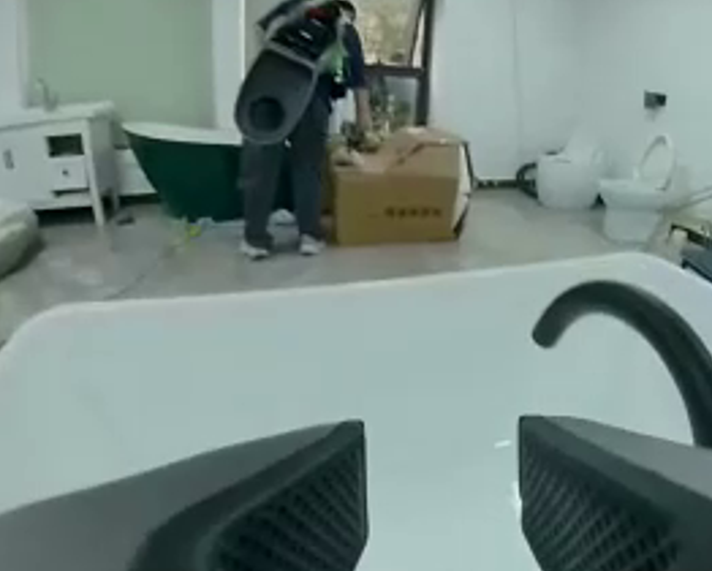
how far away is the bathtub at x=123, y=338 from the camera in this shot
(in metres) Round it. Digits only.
0.7
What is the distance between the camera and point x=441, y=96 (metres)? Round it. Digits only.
3.3
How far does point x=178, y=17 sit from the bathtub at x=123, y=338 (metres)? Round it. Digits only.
2.9
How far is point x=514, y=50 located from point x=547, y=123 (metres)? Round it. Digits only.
0.8
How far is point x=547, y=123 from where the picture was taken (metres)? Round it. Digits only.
3.5
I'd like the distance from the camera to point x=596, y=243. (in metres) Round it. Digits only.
2.5
